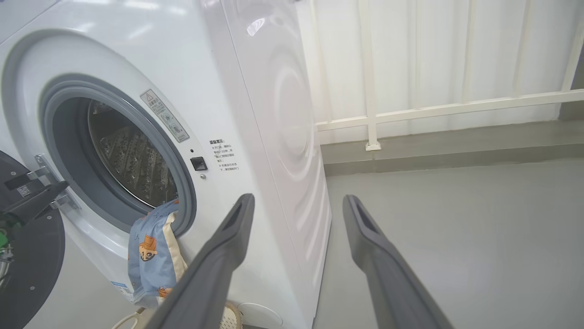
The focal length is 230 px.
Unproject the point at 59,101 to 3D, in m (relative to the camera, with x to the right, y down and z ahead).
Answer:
(-0.395, -0.139, 0.359)

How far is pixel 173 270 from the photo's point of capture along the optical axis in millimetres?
450

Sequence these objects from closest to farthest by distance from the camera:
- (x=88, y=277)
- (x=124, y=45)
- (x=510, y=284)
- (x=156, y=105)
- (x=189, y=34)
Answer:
(x=189, y=34) < (x=124, y=45) < (x=156, y=105) < (x=510, y=284) < (x=88, y=277)

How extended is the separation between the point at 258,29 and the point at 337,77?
0.868 m

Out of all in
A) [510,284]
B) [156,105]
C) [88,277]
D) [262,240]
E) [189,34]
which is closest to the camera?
[189,34]

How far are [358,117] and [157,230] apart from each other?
1.039 m

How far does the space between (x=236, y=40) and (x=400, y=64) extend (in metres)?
1.010

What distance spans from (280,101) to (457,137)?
43.29 inches

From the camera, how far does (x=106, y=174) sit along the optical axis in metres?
0.538

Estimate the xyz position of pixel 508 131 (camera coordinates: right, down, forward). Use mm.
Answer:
(1042, -252, 1055)

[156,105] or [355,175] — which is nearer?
[156,105]

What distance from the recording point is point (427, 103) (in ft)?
3.555

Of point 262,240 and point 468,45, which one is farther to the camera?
point 468,45

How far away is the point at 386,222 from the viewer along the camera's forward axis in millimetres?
813

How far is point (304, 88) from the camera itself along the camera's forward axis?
0.592 meters

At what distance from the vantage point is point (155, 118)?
12.94 inches

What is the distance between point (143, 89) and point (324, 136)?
1.084m

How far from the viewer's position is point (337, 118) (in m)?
1.217

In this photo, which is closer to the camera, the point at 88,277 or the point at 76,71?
the point at 76,71

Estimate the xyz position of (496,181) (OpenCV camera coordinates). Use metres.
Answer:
(0.804, -0.010, 0.867)

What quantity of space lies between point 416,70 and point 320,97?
0.461 metres

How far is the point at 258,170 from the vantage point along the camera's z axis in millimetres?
329

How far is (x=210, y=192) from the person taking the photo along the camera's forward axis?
14.77 inches
